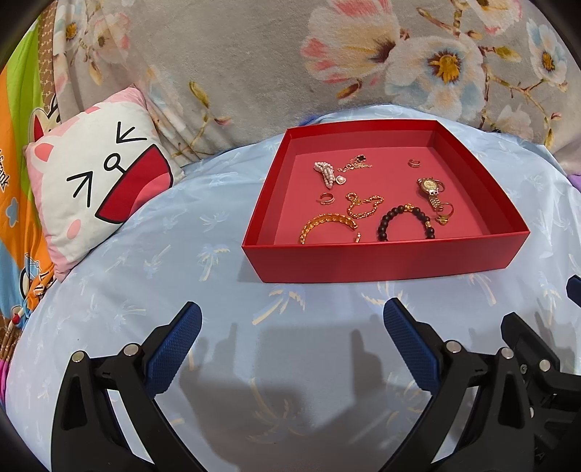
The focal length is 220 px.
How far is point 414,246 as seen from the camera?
0.427 feet

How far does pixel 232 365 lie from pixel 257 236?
0.105 meters

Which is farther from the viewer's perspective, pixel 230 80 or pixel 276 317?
pixel 230 80

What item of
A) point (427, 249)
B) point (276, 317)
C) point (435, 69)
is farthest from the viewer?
point (435, 69)

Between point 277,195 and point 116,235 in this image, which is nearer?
point 277,195

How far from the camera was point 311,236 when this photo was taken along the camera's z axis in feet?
0.714

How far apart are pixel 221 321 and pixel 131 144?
39.7cm

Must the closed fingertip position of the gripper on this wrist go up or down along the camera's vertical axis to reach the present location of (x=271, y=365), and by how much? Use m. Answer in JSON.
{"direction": "down", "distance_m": 0.052}

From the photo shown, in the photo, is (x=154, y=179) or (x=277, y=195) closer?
(x=277, y=195)

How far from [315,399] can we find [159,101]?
59.8cm

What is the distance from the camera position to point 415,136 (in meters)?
0.285

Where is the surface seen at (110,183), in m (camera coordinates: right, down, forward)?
(-0.334, -0.097, 0.305)

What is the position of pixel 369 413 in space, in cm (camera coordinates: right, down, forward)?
(4.6, 10.3, 9.3)

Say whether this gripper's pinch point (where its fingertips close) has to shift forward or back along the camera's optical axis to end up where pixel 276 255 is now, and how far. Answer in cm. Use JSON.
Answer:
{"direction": "forward", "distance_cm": 2.7}

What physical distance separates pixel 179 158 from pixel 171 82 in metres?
0.200

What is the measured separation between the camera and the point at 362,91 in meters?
0.328

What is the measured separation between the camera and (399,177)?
0.254m

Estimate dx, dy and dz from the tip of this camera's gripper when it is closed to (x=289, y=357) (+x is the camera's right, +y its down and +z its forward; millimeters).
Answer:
(-1, 47, 4)

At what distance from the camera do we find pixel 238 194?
1.037ft

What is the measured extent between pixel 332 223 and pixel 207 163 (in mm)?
331

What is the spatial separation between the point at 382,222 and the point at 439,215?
0.221 ft

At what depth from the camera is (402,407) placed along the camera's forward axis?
0.295 feet

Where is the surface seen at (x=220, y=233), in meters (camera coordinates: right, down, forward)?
(-0.085, -0.003, 0.262)

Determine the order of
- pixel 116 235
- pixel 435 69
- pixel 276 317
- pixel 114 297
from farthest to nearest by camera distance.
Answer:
pixel 116 235
pixel 435 69
pixel 114 297
pixel 276 317

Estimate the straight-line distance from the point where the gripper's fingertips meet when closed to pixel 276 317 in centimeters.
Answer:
4.2

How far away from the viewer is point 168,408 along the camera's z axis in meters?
0.106

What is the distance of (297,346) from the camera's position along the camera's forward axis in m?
0.139
